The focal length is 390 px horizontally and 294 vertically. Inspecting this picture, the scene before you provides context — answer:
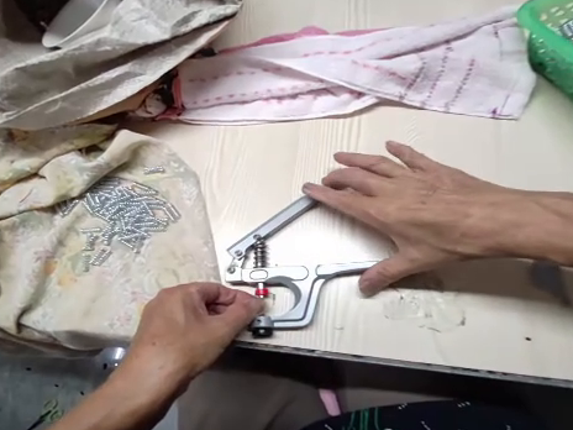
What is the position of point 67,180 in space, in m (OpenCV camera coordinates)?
(-0.222, -0.047, 0.371)

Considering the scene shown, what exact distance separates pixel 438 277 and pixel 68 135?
398mm

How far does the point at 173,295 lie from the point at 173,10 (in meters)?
0.330

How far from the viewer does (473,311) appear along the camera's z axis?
29.6cm

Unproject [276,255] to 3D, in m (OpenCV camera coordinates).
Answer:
(-0.010, 0.045, 0.339)

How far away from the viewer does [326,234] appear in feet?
1.118

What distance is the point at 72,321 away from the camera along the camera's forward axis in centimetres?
32.1

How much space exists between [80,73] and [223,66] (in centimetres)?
14.1

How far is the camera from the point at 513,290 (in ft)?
0.980

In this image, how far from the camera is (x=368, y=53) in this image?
1.234ft

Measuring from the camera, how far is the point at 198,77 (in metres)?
0.400

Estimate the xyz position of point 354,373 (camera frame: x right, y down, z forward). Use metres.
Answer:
(0.066, 0.210, 0.408)

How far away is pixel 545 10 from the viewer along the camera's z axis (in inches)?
13.60

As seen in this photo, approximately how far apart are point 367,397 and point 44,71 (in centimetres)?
49.9

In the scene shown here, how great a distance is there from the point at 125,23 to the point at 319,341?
1.250 feet

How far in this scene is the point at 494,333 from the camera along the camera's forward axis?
290 mm

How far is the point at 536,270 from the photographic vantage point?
300 mm

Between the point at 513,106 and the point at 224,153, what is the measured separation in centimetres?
27.4
